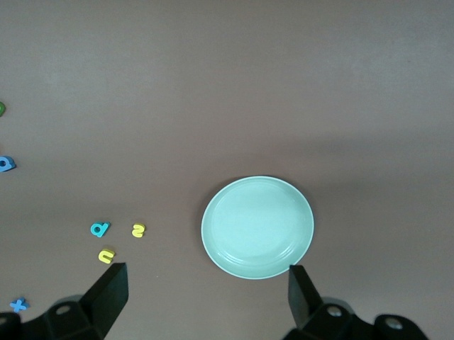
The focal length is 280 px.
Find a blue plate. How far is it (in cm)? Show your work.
Location: (257, 222)
Edges: (201, 227), (313, 227)
Span in the image = 313 - 201 = 112 px
Actual span: about 19.6 cm
Depth = focal length * actual span / span in the image = 280 * 19.6 / 112 = 49.0 cm
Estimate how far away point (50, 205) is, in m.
0.48
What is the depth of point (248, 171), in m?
0.48
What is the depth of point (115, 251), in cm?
50.9
